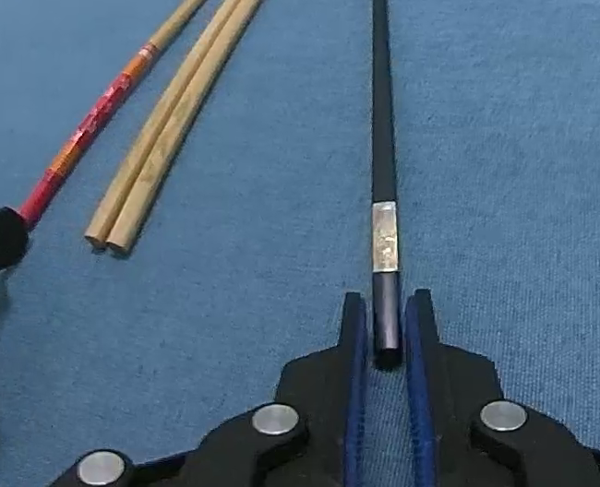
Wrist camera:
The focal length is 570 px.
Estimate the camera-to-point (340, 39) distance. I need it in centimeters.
19.3 centimetres
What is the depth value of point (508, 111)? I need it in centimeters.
15.6 centimetres
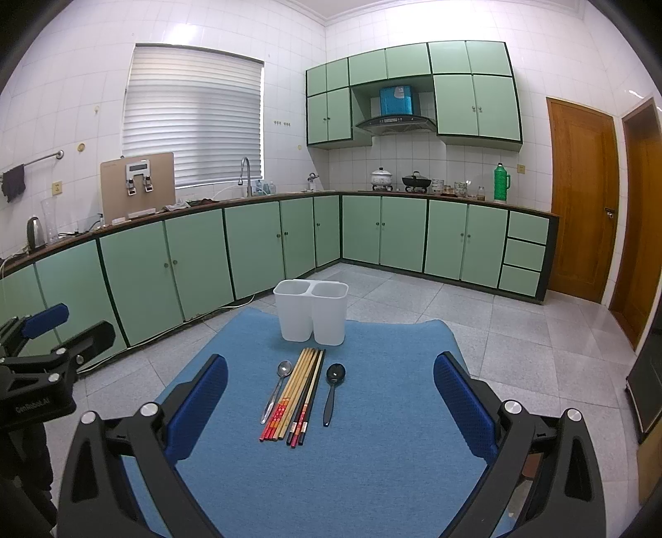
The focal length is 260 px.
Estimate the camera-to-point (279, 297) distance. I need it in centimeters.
51.4 centimetres
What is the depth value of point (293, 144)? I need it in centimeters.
258.0 centimetres
